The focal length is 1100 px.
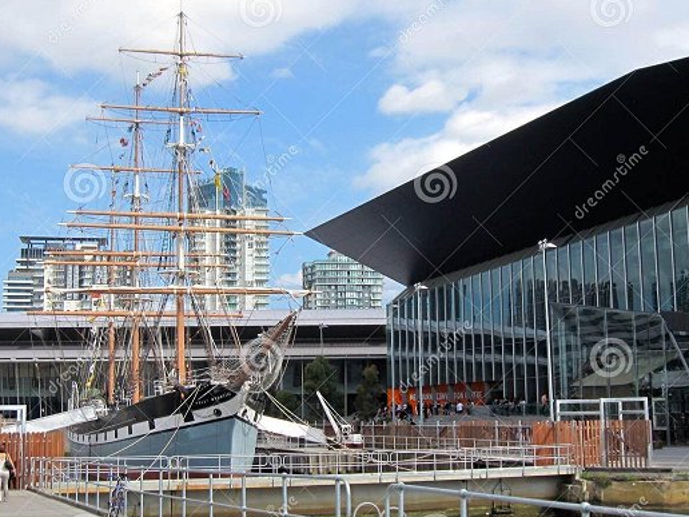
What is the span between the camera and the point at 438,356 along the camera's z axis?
64050mm

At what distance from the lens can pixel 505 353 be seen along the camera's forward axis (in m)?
54.6

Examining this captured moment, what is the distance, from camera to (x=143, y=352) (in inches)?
2795

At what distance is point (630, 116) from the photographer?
3812cm

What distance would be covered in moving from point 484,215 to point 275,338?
15328 millimetres

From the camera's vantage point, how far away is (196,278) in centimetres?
5727

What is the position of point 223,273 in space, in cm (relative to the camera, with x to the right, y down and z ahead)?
(-718, 87, 6515)

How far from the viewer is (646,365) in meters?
38.0

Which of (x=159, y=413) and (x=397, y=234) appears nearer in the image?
(x=159, y=413)

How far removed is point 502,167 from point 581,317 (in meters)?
9.24

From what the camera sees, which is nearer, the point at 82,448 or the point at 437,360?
the point at 82,448

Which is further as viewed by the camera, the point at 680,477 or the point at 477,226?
the point at 477,226

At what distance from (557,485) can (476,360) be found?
27.1 meters

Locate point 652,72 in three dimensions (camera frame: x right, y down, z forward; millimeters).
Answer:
(9677, -5834, 34582)

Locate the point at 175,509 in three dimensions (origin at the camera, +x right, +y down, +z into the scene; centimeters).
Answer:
(-466, 693, 3011)

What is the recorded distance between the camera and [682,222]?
41.7 m

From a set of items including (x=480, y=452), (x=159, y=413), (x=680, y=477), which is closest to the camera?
(x=680, y=477)

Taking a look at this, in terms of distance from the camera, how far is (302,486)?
1205 inches

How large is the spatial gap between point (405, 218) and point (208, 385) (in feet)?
64.7

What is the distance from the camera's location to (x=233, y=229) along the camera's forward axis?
162 ft

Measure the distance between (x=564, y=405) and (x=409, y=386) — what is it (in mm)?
26334

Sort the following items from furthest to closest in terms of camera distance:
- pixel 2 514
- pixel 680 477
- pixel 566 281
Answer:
pixel 566 281 > pixel 680 477 > pixel 2 514

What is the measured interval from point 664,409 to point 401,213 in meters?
21.3
